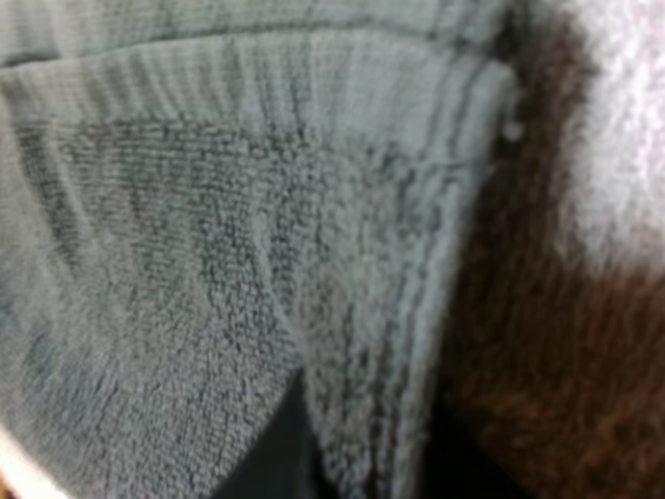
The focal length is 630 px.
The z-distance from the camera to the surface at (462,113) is 0.092 meters.
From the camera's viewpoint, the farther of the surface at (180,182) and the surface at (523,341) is the surface at (180,182).
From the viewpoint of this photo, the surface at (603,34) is 0.079 meters away.
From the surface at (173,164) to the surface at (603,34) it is 0.101 meters.
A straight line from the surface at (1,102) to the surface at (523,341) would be 0.156 meters long.
